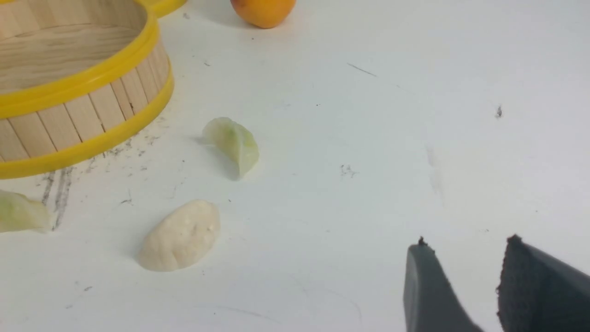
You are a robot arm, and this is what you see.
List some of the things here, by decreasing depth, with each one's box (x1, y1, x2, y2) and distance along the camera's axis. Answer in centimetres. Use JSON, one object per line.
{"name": "pale green cabbage piece", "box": [203, 117, 260, 178], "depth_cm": 32.3}
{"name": "yellow wooden steamer basket", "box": [0, 0, 173, 178], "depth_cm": 30.6}
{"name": "pale green cabbage piece", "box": [0, 190, 52, 232], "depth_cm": 27.7}
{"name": "beige potato", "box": [138, 200, 220, 272], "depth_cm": 25.5}

